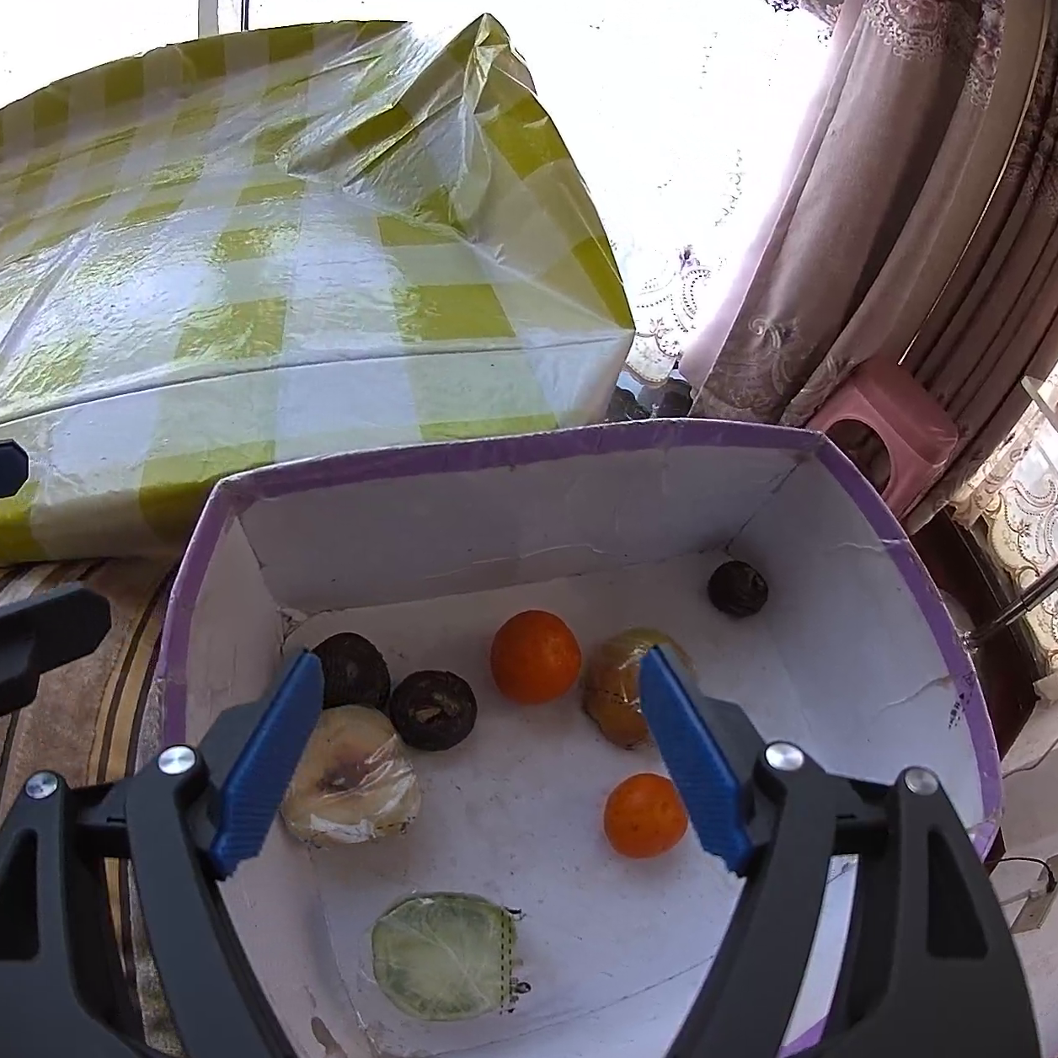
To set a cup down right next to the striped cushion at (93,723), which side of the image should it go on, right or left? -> left
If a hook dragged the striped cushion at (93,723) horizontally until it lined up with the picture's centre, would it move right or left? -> right
